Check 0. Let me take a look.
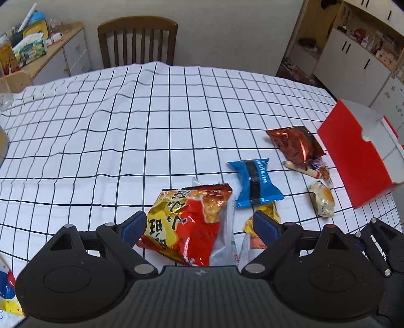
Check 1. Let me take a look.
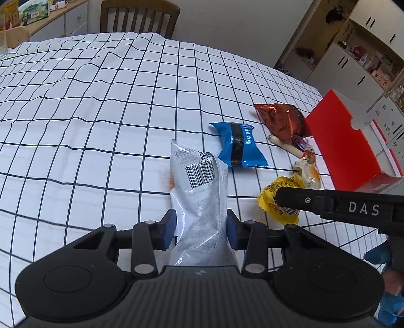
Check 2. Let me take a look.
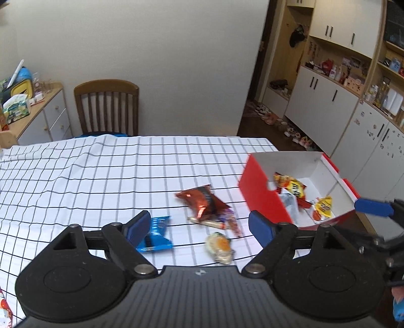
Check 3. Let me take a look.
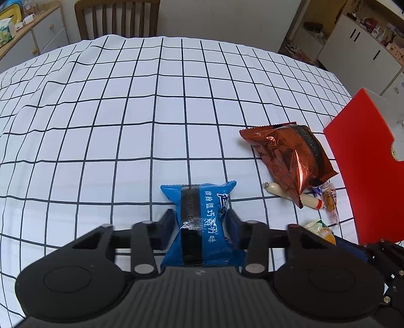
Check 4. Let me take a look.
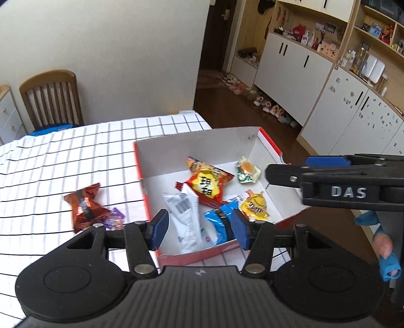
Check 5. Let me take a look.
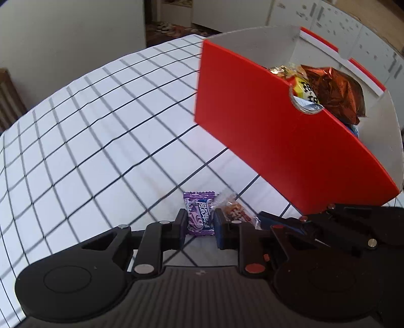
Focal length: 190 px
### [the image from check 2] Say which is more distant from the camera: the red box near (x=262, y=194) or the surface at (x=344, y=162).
The surface at (x=344, y=162)

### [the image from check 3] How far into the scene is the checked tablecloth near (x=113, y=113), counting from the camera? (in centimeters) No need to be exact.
21 centimetres

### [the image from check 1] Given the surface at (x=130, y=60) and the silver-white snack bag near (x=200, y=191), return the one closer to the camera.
The silver-white snack bag near (x=200, y=191)

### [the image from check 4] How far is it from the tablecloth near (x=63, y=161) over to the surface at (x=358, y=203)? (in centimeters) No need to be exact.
54 centimetres

